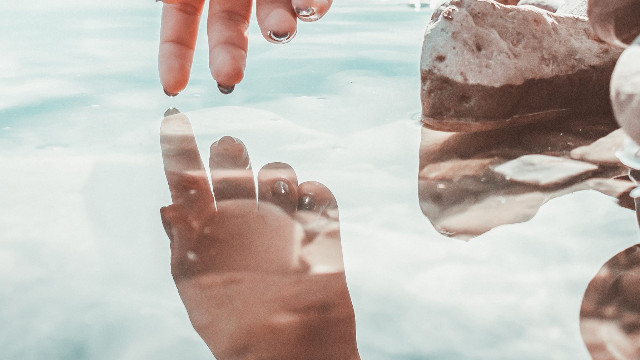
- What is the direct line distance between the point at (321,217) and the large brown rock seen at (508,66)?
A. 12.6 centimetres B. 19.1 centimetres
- B
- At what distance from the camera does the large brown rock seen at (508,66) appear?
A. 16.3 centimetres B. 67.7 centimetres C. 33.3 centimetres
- B
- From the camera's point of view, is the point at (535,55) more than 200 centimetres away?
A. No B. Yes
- A
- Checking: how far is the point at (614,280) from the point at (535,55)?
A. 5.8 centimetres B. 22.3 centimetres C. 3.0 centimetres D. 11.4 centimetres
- B
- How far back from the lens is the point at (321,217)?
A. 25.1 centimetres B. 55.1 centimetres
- B
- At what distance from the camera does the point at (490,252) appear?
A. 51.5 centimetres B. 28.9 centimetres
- A
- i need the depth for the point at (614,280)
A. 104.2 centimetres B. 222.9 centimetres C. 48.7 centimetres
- C
